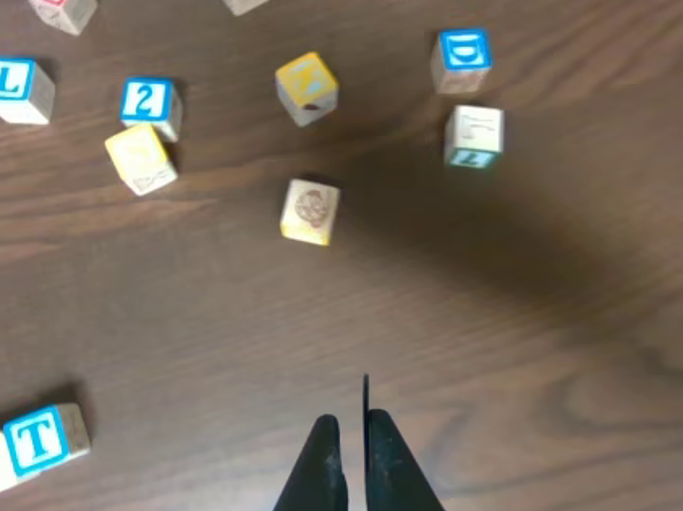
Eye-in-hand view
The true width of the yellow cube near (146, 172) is 29mm.
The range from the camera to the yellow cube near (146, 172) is 322mm.
